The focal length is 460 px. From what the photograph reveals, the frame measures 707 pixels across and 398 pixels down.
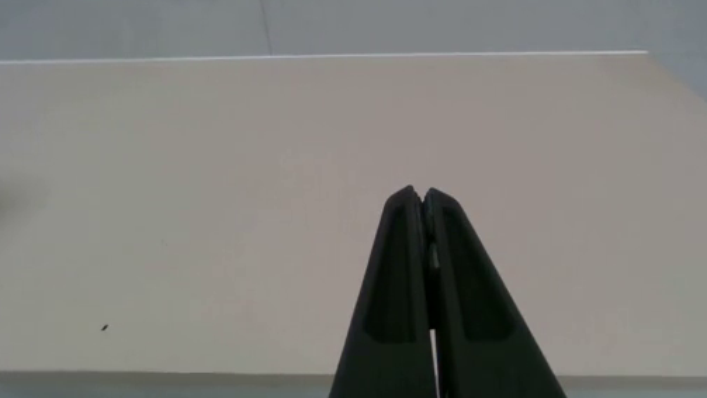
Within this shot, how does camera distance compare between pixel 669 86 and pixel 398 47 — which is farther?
pixel 398 47

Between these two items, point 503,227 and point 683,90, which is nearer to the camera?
point 503,227

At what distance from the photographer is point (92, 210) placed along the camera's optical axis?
1.437 ft

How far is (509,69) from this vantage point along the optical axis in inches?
24.05

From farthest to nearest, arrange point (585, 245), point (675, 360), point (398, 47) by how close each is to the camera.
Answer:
point (398, 47), point (585, 245), point (675, 360)

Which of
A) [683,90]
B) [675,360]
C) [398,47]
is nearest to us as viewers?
[675,360]

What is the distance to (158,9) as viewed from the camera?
0.746 meters

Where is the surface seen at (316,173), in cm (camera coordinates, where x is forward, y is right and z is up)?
(46.1, -3.5, 2.5)

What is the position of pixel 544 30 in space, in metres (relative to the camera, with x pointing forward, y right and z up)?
(0.722, 0.307, 0.271)

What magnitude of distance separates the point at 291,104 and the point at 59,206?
25.8 centimetres

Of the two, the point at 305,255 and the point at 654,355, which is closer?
the point at 654,355

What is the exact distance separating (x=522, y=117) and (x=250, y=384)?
402mm

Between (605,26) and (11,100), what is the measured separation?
2.792ft

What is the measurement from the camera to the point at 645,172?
44.1cm

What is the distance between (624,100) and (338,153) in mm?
361

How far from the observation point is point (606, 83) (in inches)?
22.56

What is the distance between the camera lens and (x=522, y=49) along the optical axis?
73.7 centimetres

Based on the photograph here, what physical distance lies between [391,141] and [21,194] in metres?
0.363

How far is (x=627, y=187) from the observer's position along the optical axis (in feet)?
1.394

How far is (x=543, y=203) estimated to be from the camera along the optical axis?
413 mm

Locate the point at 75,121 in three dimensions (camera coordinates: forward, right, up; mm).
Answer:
(563, -322, 90)

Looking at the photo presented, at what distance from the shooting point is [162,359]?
1.058ft

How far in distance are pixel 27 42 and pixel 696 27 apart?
1.081m
